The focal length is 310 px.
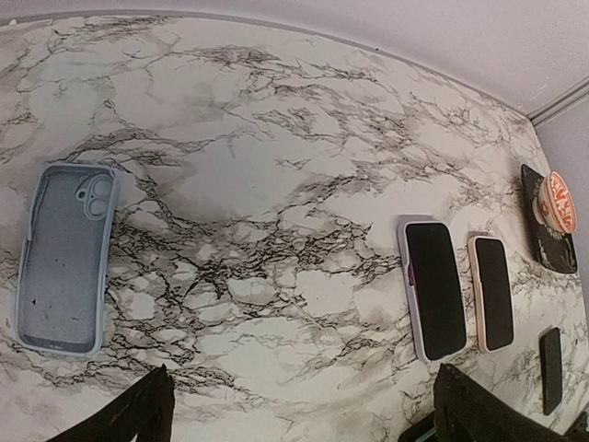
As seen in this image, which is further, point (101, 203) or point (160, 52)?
point (160, 52)

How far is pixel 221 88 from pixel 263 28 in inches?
5.18

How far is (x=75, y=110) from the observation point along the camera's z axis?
0.230 meters

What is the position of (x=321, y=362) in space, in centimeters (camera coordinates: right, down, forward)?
(1.8, 11.6, 25.0)

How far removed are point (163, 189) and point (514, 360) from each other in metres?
0.487

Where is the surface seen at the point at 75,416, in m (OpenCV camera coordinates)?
(-0.172, 0.145, 0.164)

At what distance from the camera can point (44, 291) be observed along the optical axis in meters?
0.180

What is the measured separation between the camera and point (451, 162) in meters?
0.398

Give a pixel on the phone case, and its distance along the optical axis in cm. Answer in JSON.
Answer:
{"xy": [64, 258], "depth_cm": 19.4}

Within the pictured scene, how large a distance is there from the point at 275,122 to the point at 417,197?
0.604 ft

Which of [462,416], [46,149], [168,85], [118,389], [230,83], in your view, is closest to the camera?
[462,416]

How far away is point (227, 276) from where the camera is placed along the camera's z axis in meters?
0.244

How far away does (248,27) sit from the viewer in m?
0.338

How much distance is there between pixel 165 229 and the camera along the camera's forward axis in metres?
0.236

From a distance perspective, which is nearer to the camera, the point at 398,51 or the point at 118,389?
the point at 118,389

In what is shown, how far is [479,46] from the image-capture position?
0.432 meters

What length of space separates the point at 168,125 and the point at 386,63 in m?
0.335

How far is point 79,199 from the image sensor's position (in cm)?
21.1
